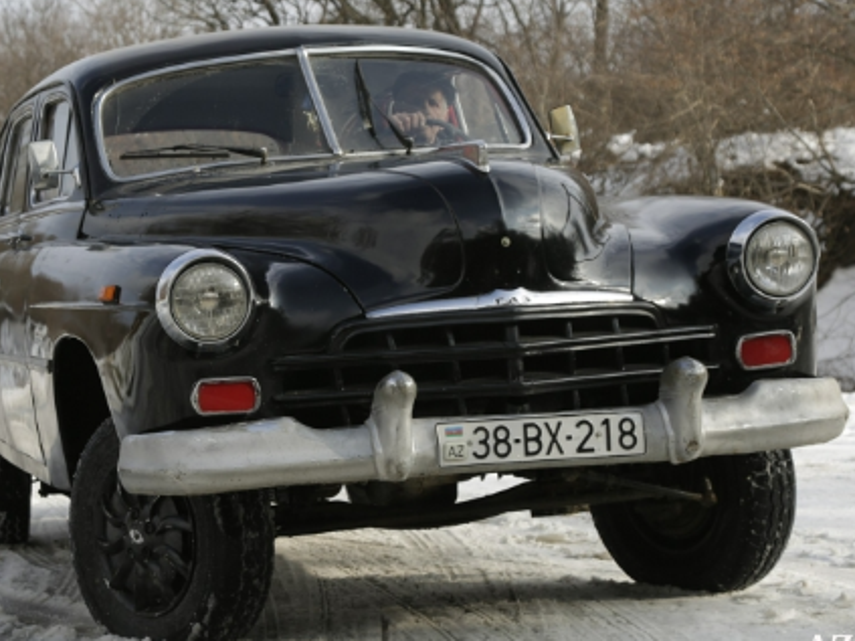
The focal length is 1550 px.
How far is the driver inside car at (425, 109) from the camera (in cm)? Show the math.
Edges: (423, 72), (423, 147)
Physical size ≈ 27.3 cm
Size in the image = 147 - 72 = 75 px
Distance from the camera = focal length * physical size / size in the image = 1550 * 27.3 / 75 = 564.2 cm
